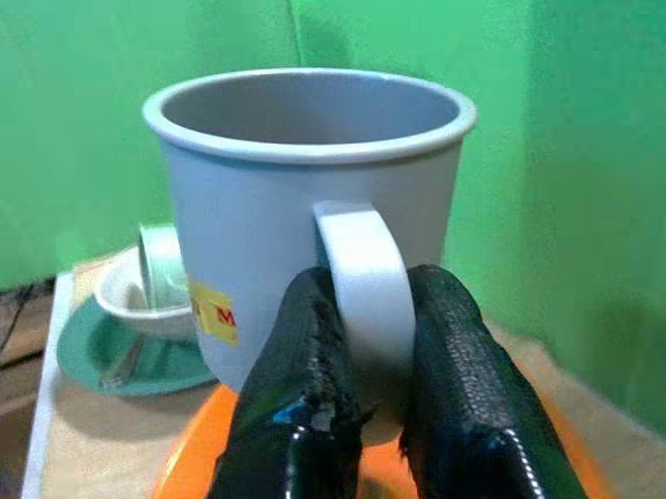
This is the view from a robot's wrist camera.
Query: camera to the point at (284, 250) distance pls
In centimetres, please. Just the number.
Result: 10.2
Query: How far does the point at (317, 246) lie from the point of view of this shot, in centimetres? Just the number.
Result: 9.8
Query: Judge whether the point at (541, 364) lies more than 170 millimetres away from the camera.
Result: yep
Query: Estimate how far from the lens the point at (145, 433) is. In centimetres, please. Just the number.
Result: 30.6
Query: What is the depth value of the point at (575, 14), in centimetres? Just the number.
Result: 20.8
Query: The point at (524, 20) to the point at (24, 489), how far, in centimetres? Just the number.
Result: 38.2
